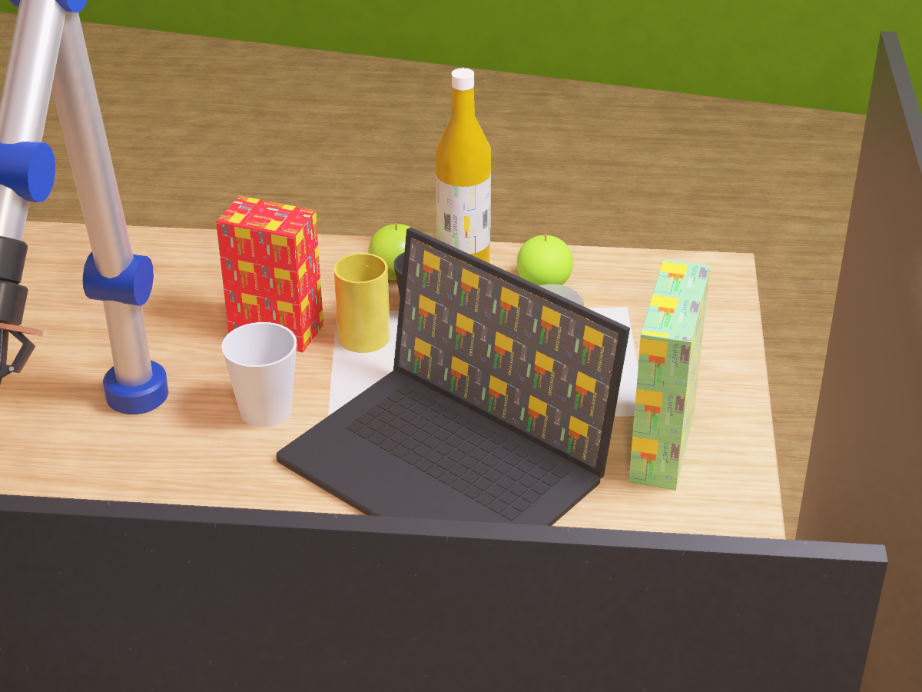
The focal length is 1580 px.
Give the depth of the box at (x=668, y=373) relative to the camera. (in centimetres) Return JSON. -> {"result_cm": 178}
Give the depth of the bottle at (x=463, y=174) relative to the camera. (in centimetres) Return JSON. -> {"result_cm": 214}
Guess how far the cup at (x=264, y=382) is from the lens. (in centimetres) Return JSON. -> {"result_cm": 192}
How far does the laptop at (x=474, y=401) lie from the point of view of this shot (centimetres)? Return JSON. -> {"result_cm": 197}
